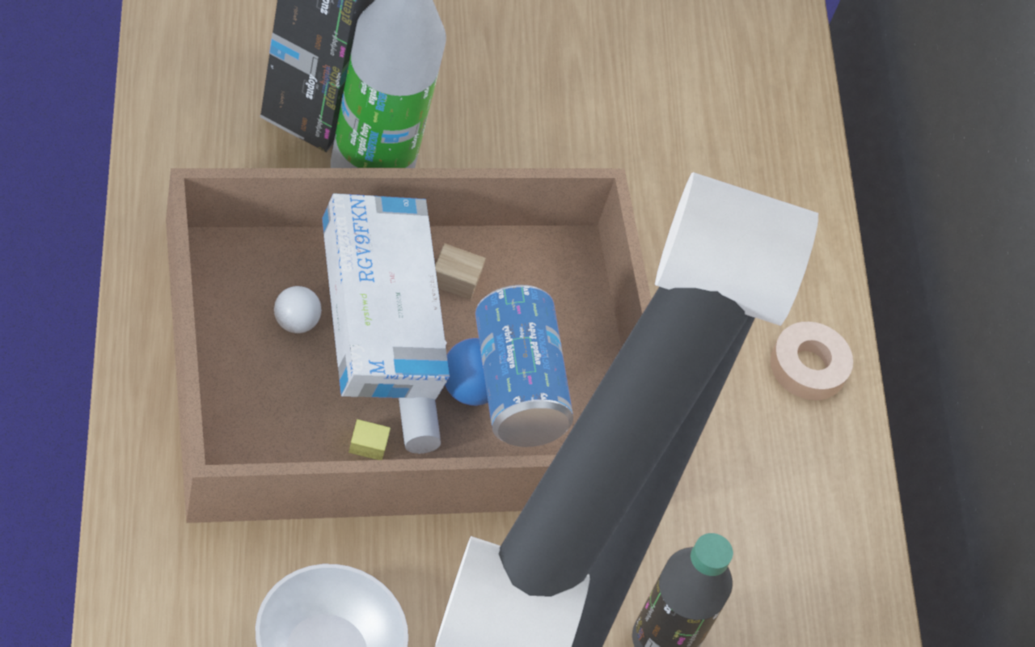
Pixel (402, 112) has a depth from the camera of six feet.
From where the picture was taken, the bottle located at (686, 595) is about six feet away.
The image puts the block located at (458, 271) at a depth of six feet.
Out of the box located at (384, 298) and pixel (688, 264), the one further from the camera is the box located at (384, 298).
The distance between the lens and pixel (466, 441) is six feet.
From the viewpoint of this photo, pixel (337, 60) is six feet away.
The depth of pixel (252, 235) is six feet.
